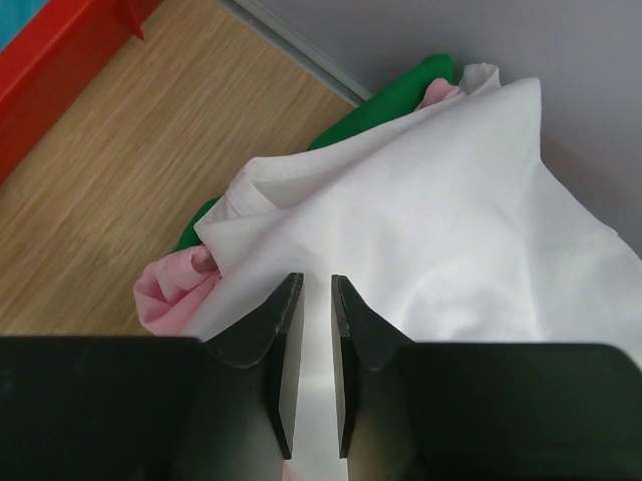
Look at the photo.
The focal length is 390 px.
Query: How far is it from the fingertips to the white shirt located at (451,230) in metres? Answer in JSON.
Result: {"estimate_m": 0.081}
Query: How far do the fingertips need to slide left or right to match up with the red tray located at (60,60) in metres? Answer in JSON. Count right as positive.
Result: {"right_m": -0.128}
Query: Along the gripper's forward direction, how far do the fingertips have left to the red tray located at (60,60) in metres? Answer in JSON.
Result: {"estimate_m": 0.110}
